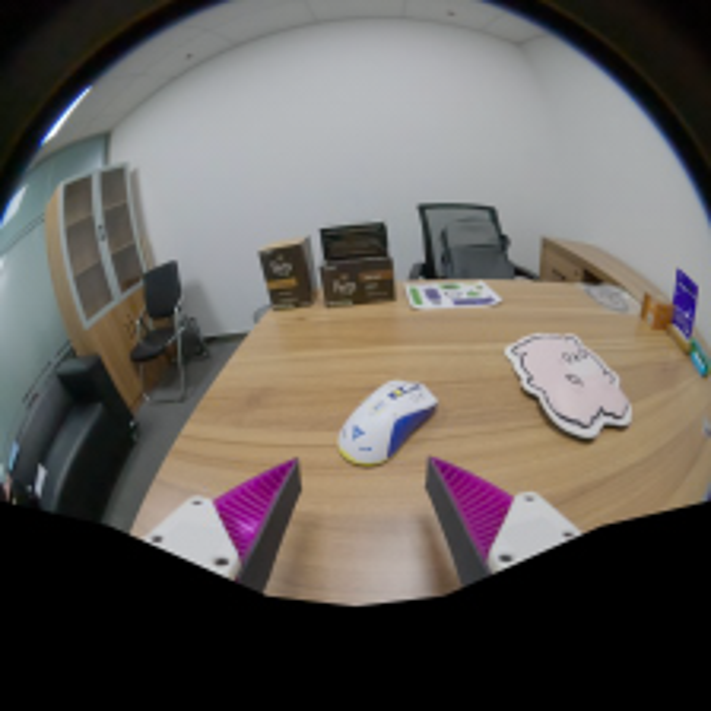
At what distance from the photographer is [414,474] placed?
24.6cm

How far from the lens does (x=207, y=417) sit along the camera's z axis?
344 mm

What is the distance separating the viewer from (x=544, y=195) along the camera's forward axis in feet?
4.305

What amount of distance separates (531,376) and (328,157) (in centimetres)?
167.6

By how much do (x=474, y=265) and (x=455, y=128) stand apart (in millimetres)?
1000

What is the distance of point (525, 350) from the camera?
0.375 metres

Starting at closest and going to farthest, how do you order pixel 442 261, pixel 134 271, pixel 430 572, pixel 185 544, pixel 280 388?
pixel 185 544
pixel 430 572
pixel 280 388
pixel 442 261
pixel 134 271

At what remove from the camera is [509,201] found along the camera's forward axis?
1.401m

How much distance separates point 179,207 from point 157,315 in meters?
0.832

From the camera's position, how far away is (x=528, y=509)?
8.0 centimetres

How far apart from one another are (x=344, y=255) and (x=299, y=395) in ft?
1.018

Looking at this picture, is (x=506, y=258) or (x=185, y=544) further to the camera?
(x=506, y=258)

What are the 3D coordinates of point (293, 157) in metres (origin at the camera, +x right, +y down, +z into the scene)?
(-0.390, -1.236, 1.377)

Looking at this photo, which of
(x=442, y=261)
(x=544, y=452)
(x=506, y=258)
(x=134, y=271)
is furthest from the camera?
(x=134, y=271)

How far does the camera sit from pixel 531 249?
1.551 metres

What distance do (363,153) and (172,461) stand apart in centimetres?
175.1

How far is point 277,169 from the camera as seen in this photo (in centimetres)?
142.6

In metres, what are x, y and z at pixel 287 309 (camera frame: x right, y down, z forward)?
(-0.156, -0.103, 0.613)

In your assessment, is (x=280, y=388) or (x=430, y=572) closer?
(x=430, y=572)

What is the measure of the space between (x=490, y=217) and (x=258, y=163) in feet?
4.722

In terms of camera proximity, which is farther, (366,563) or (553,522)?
(366,563)

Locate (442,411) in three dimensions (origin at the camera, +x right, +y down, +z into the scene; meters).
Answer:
(0.101, 0.066, 0.310)

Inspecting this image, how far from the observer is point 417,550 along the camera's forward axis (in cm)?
17.9
